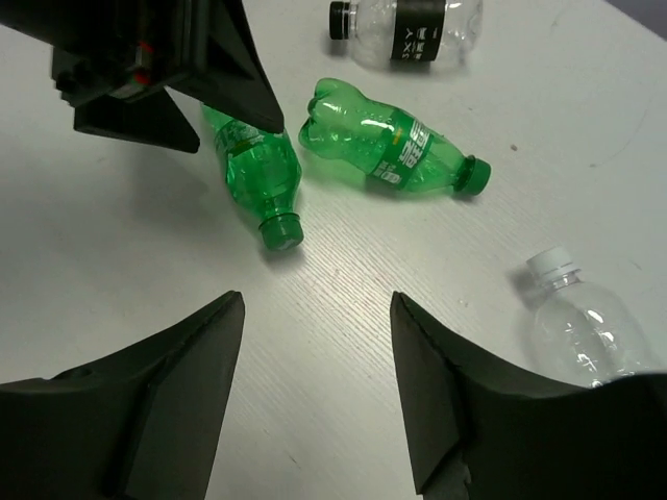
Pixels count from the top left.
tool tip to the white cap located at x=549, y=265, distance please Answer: From the end effector fingertips to the white cap located at x=549, y=265 it is 0.220 m.
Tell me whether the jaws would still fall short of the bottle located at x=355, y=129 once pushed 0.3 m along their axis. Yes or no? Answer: No
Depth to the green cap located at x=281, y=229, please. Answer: From where the picture was taken, the green cap located at x=281, y=229 is about 0.299 m away.
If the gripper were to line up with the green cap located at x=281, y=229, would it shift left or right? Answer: Relative to the gripper, the green cap located at x=281, y=229 is on the left.
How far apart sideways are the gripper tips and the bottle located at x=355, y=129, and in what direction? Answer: The sideways correction needed to align the end effector with the bottle located at x=355, y=129 is 0.022 m to the right.
